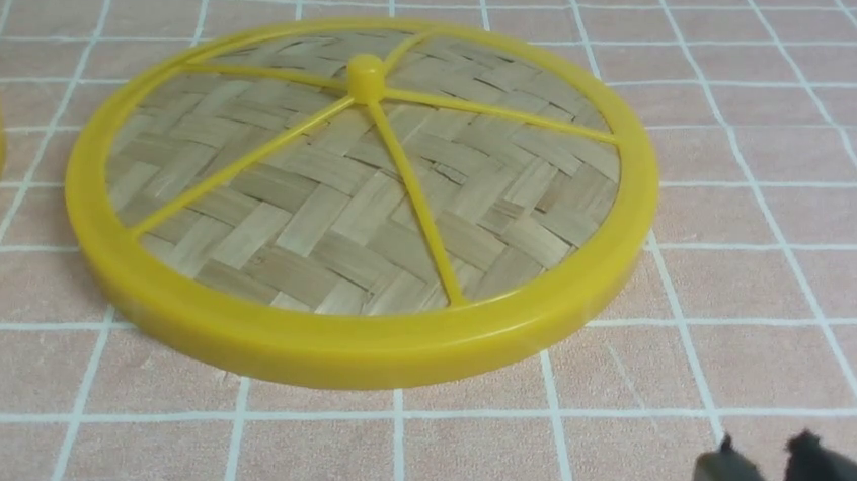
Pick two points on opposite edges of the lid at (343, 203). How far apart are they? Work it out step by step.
True span ~ 20.8 cm
Endpoints: (69, 203), (653, 203)
Apparent span = 653 - 69 = 584 px
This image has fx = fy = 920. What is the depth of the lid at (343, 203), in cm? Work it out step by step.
Depth = focal length * true span / apparent span = 920 * 20.8 / 584 = 32.8 cm
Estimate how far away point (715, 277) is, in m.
0.329
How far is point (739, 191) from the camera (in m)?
0.366
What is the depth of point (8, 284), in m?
0.326
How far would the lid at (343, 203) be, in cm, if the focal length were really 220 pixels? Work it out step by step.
Depth = focal length * true span / apparent span = 220 * 20.8 / 584 = 7.8 cm
